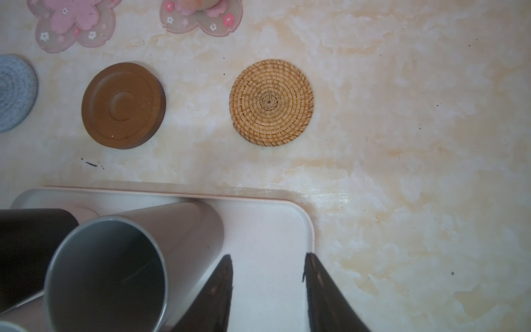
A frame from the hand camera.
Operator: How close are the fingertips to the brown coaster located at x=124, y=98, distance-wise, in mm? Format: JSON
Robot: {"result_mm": 277}
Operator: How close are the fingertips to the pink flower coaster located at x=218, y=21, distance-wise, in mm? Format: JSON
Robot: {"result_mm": 292}
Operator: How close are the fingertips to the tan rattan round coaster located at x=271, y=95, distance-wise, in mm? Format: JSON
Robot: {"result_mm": 191}
